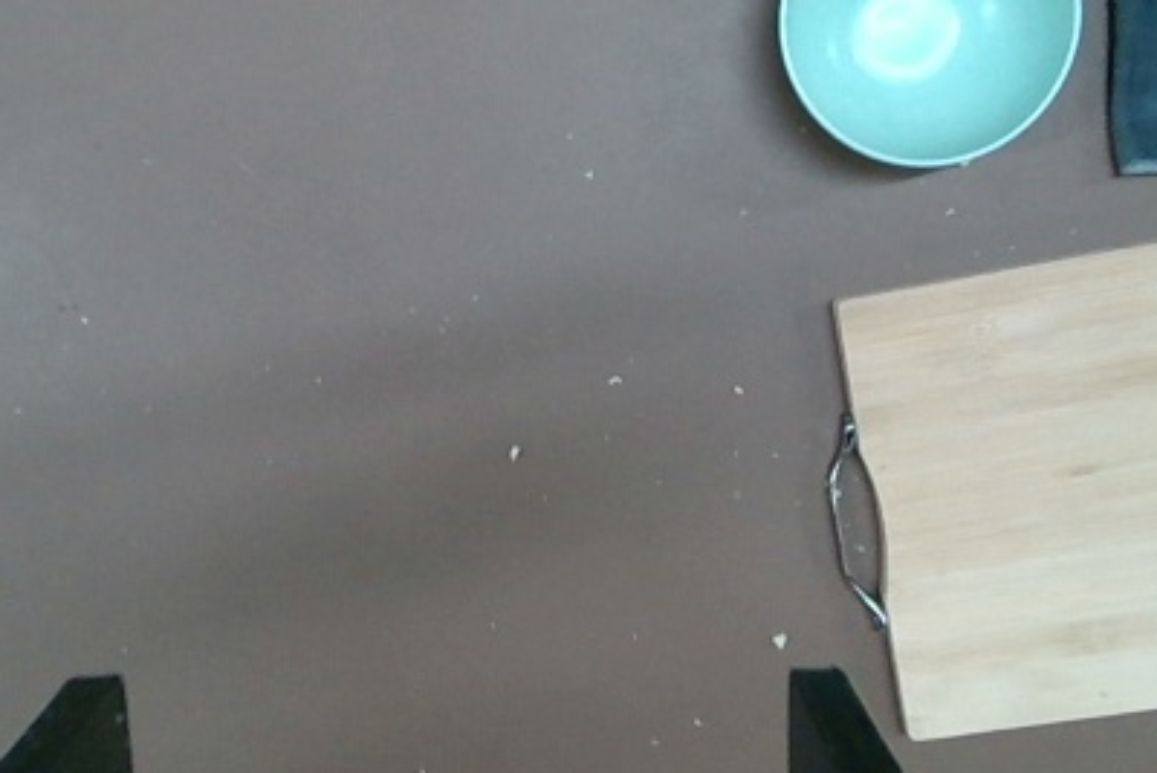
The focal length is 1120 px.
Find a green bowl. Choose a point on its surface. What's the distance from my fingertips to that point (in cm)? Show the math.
Where the fingertips would meet: pixel (462, 690), depth ~ 16.4 cm
Green bowl: pixel (929, 1), depth ~ 53.9 cm
Ahead = object depth - fingertip depth = 53.9 - 16.4 = 37.5 cm
Right of the fingertips ~ 20.1 cm
Down from the fingertips ~ -19.5 cm
Distance = sqrt(ahead**2 + right**2 + down**2) = sqrt(37.5**2 + 20.1**2 + (-19.5)**2) = 46.8 cm
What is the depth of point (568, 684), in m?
0.608
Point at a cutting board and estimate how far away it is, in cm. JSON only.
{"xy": [1123, 487], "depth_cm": 55.4}
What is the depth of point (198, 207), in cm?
59.8
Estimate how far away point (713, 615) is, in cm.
59.5
